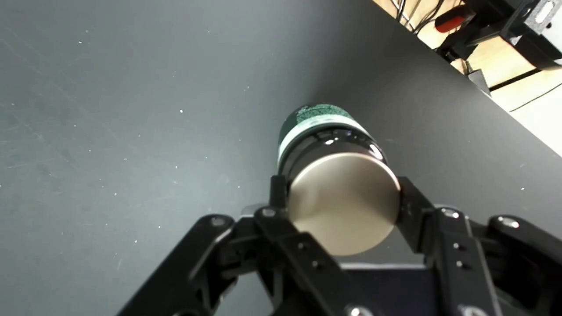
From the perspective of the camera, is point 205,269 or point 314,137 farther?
point 314,137

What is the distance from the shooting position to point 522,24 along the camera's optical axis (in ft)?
0.920

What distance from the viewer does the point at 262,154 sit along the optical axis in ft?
1.152

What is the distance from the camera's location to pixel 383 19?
0.336 metres

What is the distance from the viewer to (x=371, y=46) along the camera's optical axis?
340 mm

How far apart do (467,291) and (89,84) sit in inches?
14.73

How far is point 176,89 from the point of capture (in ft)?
1.115

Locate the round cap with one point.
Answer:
(344, 219)

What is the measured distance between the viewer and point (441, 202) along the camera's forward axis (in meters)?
0.362

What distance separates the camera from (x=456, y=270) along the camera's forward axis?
0.282ft

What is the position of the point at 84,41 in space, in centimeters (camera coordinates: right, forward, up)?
(-20.4, 33.1, 12.2)

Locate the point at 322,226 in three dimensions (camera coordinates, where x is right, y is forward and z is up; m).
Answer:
(0.019, 0.157, -0.033)

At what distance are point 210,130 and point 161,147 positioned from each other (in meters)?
0.056

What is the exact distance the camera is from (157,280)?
0.287ft

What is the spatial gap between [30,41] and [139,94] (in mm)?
119

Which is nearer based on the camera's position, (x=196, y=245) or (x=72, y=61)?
(x=196, y=245)

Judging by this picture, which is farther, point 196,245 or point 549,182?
point 549,182

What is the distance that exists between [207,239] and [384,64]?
30.0cm
